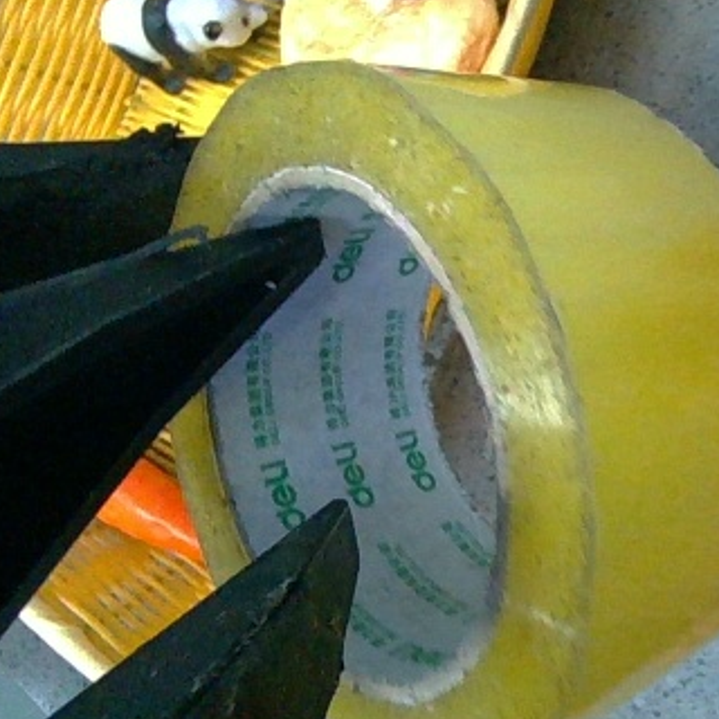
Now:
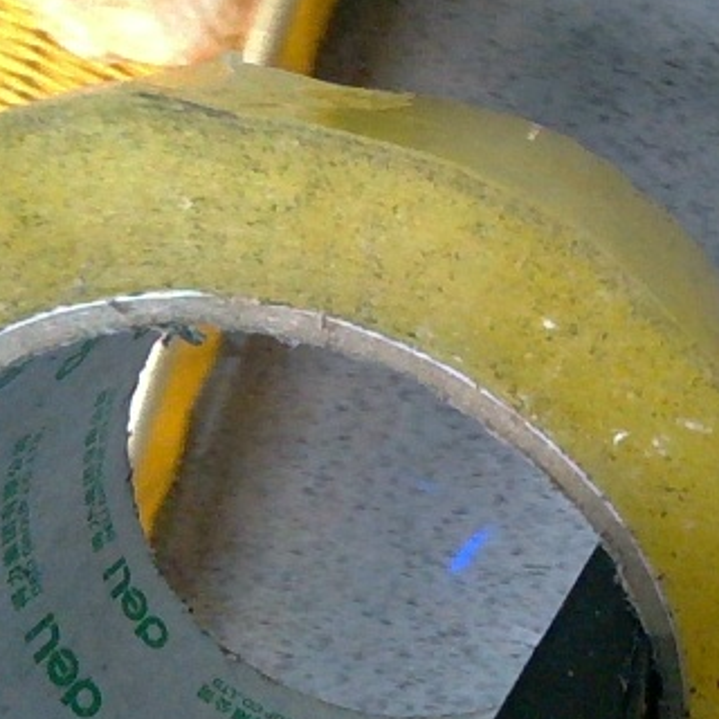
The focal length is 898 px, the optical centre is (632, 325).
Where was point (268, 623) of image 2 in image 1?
hidden
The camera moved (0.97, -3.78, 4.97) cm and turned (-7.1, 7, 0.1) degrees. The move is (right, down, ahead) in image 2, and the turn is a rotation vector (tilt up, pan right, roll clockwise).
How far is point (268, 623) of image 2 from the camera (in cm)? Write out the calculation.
Same point in image 1: hidden, so can't triangulate
Depth by eye ≈ 29.0 cm
